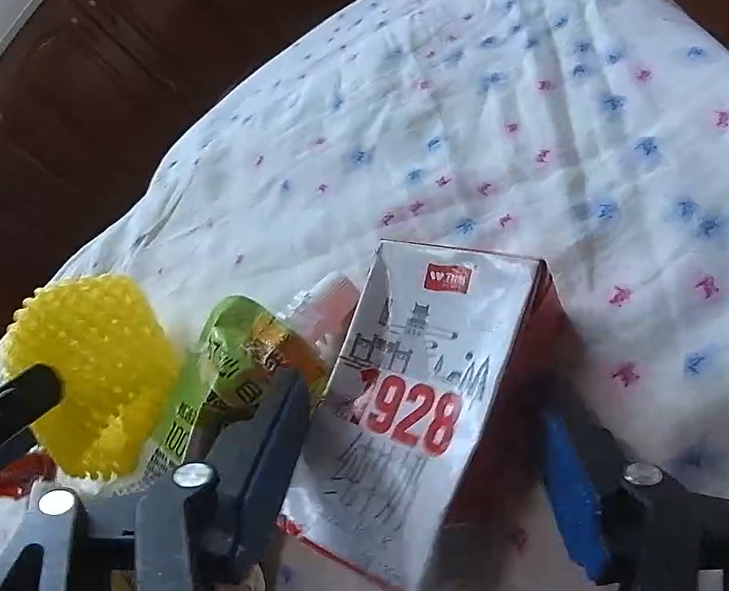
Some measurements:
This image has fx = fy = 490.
camera to the spot at (62, 542) distance pls
Use m. Just the number. 0.059
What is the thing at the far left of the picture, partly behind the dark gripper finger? A yellow, bumpy-textured object
Calculate the distance from the spot at (179, 446) to the spot at (458, 113). Use m. Just the number. 0.166
Distance, the green pouch at (236, 352) to the spot at (493, 44), in m? Just the number. 0.166
Is the gap between the camera and the green pouch at (236, 352) smaller than 0.4 metres? yes
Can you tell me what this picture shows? A dark gripper reaches around a white and red box marked 1928, with a green package and a bumpy yellow object beside it on a patterned white cloth.
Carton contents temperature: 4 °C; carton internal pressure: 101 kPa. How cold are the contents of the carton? The contents of the carton are at 4 °C.
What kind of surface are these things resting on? They are on a white cloth patterned with small blue and pink star-like marks.
